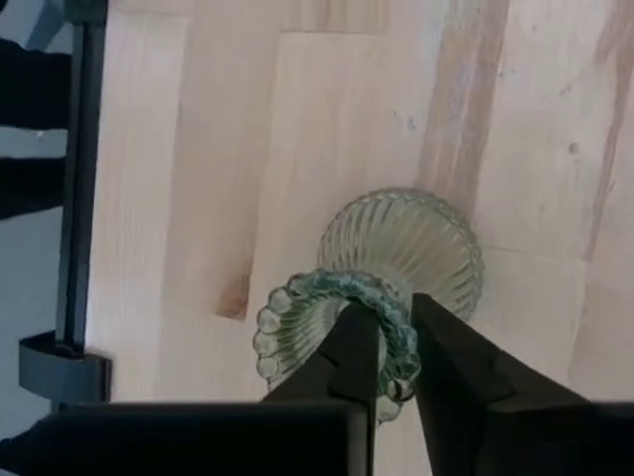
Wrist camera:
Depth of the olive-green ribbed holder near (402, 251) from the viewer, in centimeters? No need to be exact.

Looks like 17 cm.

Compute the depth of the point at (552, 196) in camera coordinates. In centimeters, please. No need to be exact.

Close to 16 cm.

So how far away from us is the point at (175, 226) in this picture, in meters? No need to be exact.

Around 0.22 m.

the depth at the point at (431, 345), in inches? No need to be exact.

Maybe 3 in.

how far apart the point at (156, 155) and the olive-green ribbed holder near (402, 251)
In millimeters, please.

~129 mm

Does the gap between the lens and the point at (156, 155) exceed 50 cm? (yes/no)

no

